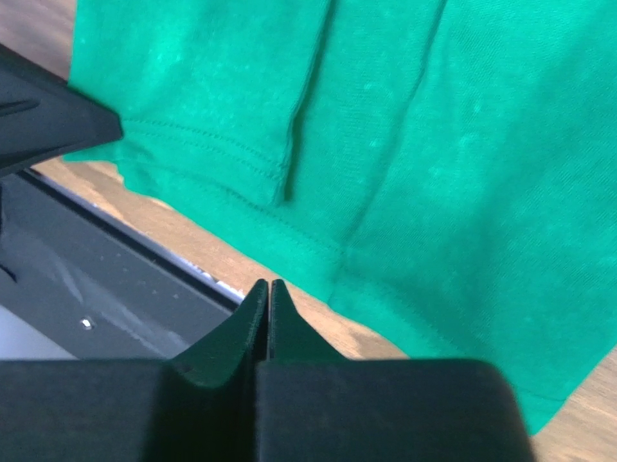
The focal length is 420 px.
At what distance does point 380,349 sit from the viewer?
203 millimetres

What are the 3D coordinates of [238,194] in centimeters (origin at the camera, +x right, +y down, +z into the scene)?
(-3.2, -1.7, 18.7)

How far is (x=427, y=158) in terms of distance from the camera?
152 mm

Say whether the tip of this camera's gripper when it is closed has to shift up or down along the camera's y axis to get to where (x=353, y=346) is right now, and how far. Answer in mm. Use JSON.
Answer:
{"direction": "down", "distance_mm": 36}

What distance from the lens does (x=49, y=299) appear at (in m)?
0.28

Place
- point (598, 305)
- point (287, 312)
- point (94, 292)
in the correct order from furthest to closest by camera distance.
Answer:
point (94, 292) > point (598, 305) > point (287, 312)

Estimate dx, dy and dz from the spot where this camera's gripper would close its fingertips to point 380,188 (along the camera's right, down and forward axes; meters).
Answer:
(0.041, -0.037, 0.014)

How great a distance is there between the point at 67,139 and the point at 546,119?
0.608 ft

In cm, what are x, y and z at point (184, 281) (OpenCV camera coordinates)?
(-7.1, 2.9, 23.6)

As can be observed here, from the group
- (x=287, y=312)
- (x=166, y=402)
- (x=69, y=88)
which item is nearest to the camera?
(x=166, y=402)

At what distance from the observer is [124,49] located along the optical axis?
0.18 meters

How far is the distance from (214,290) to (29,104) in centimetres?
12.4

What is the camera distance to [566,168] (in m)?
0.13

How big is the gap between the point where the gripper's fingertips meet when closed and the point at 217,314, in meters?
0.10

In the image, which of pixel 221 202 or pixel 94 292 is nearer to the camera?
pixel 221 202

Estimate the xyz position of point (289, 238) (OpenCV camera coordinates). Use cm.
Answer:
(-0.9, 0.3, 18.8)

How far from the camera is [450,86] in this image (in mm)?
141

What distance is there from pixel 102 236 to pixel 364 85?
0.584 ft

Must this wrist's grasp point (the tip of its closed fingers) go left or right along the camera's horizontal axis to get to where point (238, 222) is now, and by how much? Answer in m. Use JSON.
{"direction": "left", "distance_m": 0.020}

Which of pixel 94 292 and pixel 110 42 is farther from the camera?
pixel 94 292

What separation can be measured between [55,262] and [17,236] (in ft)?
0.11

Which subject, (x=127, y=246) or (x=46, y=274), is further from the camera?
(x=46, y=274)

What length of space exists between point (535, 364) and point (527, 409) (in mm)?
21

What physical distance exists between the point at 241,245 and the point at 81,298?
0.14 metres

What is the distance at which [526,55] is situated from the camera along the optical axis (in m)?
0.13

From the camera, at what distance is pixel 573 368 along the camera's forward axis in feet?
0.51

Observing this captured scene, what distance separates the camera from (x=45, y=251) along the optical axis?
0.27m
